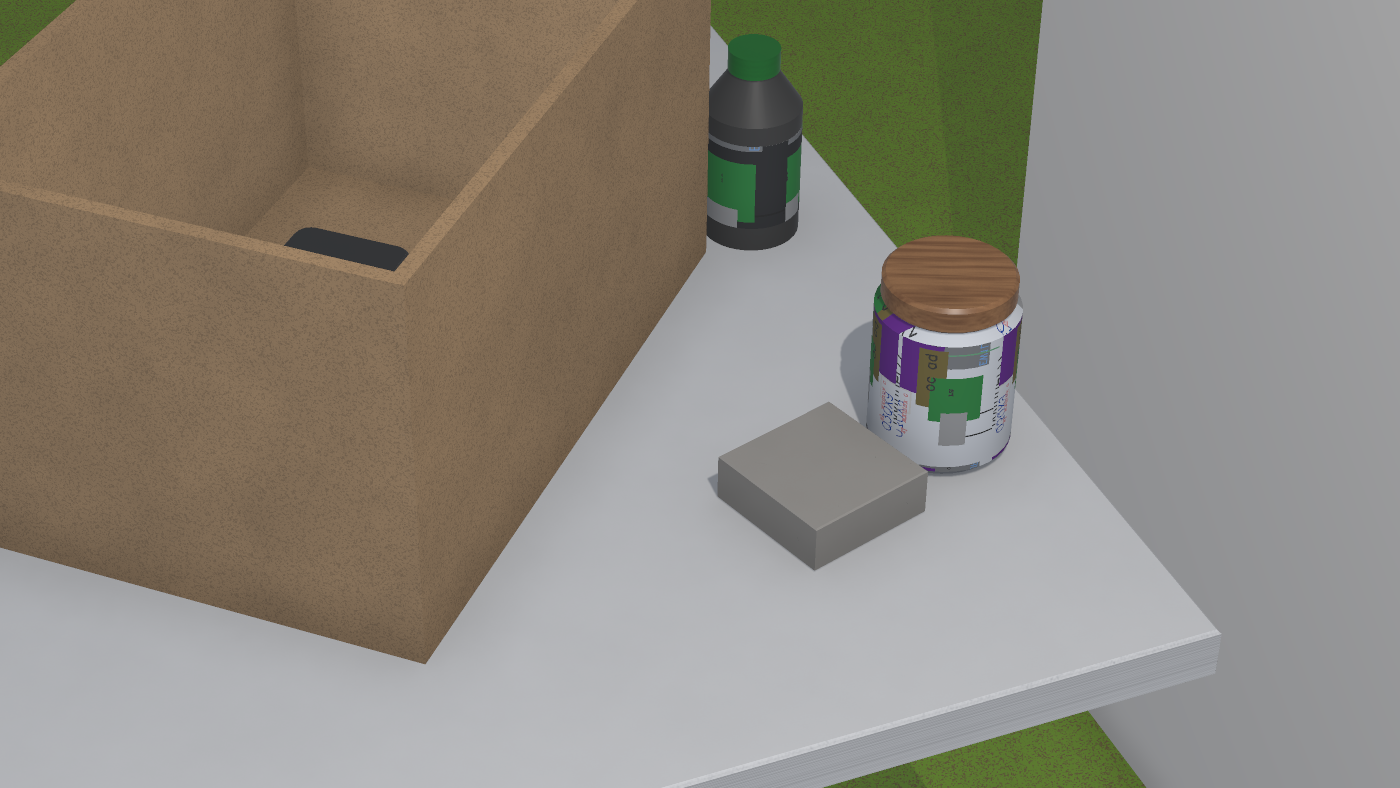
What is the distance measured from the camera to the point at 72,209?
4.211 feet

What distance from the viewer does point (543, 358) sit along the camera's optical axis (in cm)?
143.1

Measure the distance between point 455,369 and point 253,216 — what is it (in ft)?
1.257

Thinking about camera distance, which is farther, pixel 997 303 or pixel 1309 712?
pixel 1309 712

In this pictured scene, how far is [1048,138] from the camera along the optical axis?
6.881 feet

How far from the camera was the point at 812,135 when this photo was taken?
293.7cm

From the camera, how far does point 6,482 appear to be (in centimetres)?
140.5

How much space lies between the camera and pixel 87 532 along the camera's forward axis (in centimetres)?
140.4

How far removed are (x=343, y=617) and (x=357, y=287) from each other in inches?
7.81

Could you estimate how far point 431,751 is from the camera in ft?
4.338

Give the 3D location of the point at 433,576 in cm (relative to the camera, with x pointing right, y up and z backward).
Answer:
(-12.6, -8.6, -135.3)

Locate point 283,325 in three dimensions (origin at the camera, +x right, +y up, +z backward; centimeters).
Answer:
(-18.6, 3.1, -127.7)

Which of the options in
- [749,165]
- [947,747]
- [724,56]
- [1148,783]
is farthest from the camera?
[1148,783]

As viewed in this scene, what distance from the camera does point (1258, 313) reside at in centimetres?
187.1

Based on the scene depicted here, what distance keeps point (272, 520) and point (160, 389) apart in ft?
0.268

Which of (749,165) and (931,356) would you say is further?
(749,165)

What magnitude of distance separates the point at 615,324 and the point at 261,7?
0.928 feet
